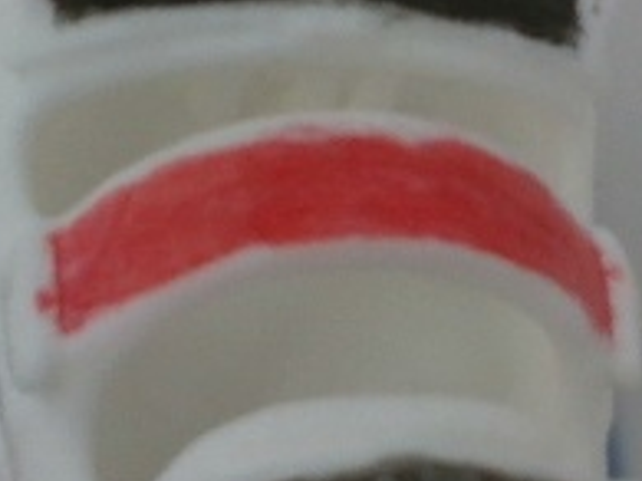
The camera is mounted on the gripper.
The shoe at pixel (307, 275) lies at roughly 9.2 cm from the camera.
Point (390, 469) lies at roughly 8.4 cm from the camera.
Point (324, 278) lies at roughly 9.2 cm from the camera.
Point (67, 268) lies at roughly 9.2 cm from the camera.
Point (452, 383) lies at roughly 9.5 cm from the camera.
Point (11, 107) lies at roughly 9.7 cm from the camera.
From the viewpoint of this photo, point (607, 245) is 20.1 cm away.
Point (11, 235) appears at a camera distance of 9.7 cm.
